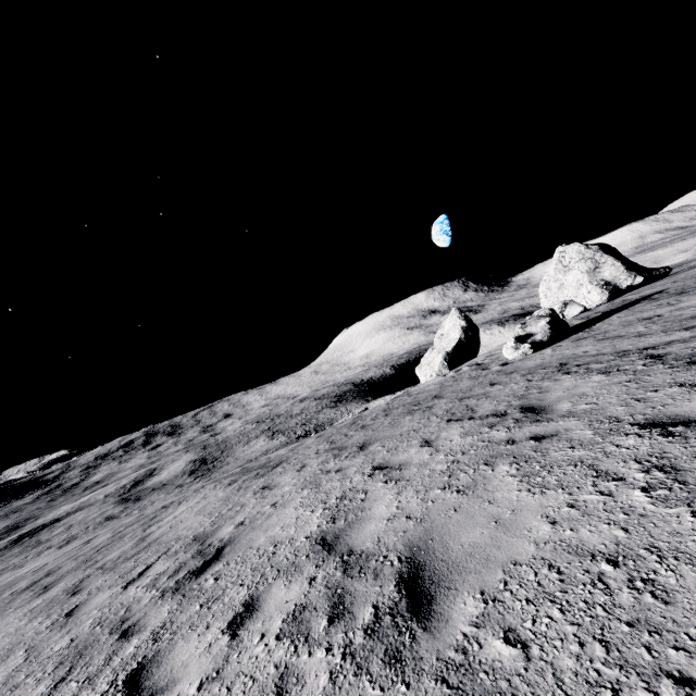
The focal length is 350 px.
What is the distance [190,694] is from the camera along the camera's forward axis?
2750 millimetres

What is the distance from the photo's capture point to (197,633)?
11.8 feet

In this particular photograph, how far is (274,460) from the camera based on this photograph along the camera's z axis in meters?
14.0

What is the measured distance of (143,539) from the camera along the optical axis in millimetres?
9367

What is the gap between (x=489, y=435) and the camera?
559 centimetres

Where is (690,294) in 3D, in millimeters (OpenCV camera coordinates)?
(10465, -1647, 10648)

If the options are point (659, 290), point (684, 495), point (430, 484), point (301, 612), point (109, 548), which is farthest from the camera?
point (659, 290)

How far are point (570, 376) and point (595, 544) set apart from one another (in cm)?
548

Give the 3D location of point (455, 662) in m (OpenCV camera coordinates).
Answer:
(0.63, 1.85, 2.04)

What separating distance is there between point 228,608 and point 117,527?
1463cm

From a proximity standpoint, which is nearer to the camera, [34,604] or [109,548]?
[34,604]

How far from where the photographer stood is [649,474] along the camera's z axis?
2957 millimetres

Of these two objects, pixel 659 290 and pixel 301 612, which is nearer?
pixel 301 612

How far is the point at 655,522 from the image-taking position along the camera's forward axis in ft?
7.96

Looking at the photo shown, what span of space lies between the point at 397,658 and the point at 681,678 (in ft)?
4.78

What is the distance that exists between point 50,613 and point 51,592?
2104 mm

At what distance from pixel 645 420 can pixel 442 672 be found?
3549mm

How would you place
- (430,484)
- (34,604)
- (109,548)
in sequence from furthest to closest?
(109,548) → (34,604) → (430,484)

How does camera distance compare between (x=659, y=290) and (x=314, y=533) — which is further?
(x=659, y=290)

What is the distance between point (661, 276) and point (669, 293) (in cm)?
1711

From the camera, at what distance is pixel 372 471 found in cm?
633

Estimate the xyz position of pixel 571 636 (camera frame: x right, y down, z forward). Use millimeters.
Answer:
(1226, 1584, 1909)

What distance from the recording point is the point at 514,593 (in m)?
2.35
